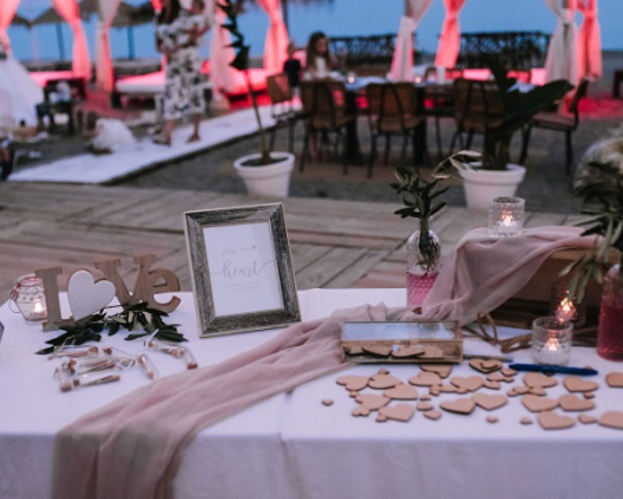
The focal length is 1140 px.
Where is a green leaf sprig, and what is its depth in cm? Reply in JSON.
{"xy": [115, 325], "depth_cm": 203.1}
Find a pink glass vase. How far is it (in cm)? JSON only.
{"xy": [421, 264], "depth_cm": 208.2}
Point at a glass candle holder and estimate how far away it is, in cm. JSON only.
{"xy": [551, 341], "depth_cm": 183.9}
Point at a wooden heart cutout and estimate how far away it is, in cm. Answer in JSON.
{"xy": [87, 294], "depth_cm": 204.3}
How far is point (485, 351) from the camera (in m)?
1.914
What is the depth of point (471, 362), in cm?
186.6
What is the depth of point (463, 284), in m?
1.989
